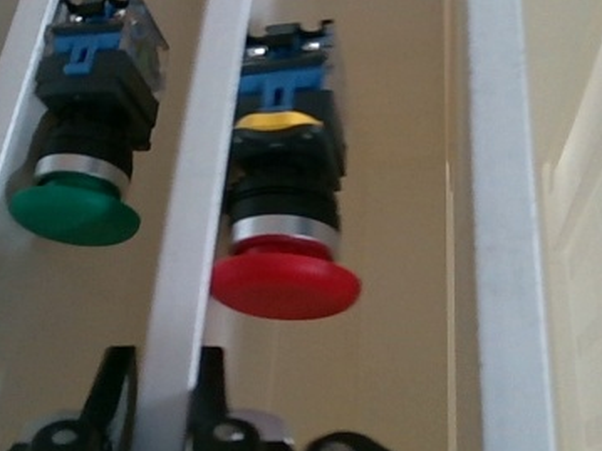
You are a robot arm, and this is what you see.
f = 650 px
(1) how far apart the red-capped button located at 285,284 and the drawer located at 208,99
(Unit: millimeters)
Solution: 51 mm
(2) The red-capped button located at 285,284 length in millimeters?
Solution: 35 mm
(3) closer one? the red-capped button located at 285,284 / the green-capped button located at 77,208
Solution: The red-capped button
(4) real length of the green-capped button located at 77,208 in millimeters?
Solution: 34 mm
